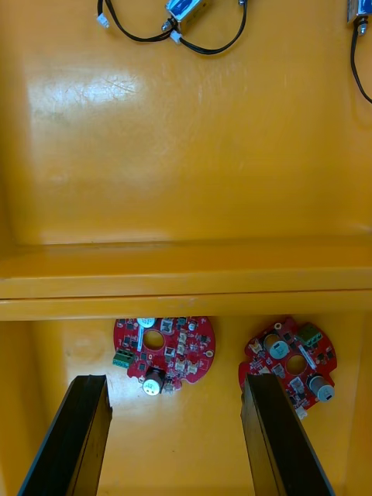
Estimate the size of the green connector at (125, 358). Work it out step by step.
Actual size ≈ 1.7 cm
Edges: (115, 355), (133, 361)
Apparent size = sqrt((133 - 115)^2 + (361 - 355)^2) = 19 px
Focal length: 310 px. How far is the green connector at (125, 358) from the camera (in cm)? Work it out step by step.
Distance from the camera = focal length * actual size / apparent size = 310 * 1.7 / 19 = 27.7 cm
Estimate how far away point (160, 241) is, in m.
0.254
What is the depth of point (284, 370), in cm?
26.9
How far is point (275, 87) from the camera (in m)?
0.224
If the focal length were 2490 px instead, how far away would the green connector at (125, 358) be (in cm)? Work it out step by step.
Distance from the camera = focal length * actual size / apparent size = 2490 * 1.7 / 19 = 222.8 cm
